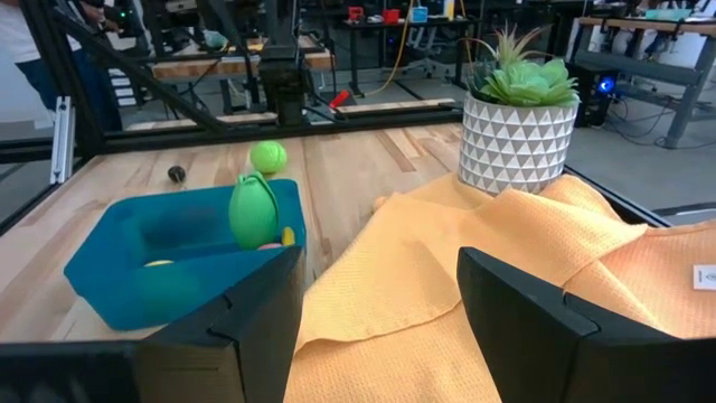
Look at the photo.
what is distance between pixel (423, 83) and pixel (453, 139)
In centimetres, please. A rough figure will do. 426
Please report the distance between the lens and pixel (423, 83). In centimetres, please. A rough figure will do. 465
distance camera pixel (31, 252)
In centimetres, please. A rough figure will do. 40
What is the direct line distance between pixel (35, 115) and pixel (31, 252)? In centimetres, please. A rough figure will do. 405
which is nearer, pixel (44, 275) or pixel (369, 17) pixel (44, 275)
